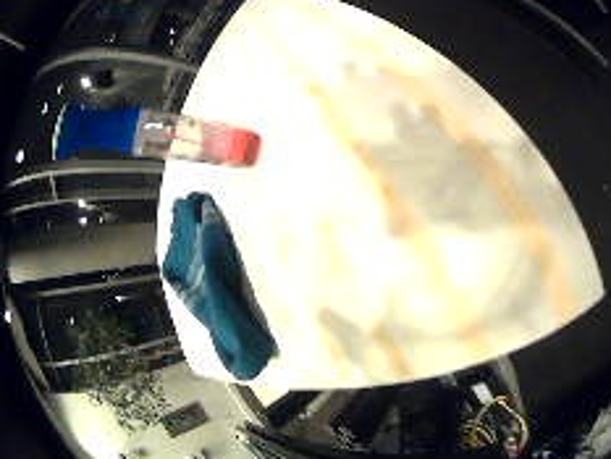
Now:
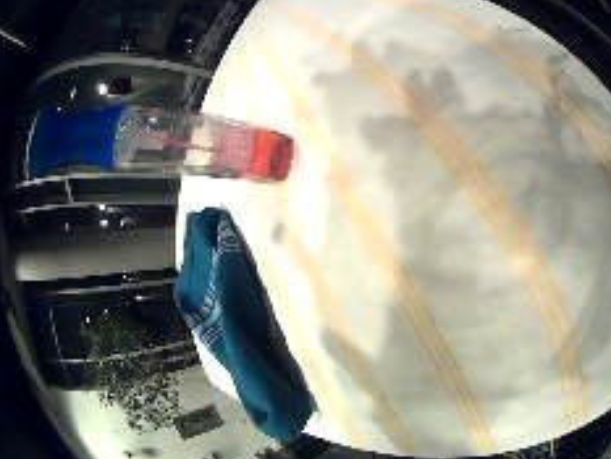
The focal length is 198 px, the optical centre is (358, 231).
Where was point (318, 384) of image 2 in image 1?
[280, 326]
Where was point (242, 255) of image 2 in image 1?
[221, 226]
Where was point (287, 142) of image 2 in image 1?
[256, 136]
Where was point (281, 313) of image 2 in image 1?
[251, 271]
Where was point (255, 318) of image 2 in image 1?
[230, 272]
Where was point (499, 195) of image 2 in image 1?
[374, 161]
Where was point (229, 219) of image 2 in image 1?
[211, 200]
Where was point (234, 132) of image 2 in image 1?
[216, 128]
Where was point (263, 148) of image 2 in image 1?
[238, 141]
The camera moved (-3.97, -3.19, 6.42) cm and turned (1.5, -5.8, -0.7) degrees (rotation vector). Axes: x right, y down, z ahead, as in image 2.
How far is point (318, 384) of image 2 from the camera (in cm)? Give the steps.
In image 1: (280, 326)
Lens distortion: too large to triangulate
Depth by eye ~ 16.3 cm
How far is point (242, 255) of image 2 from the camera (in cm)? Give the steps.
In image 1: (221, 226)
Lens distortion: too large to triangulate
Depth by eye ~ 21.6 cm
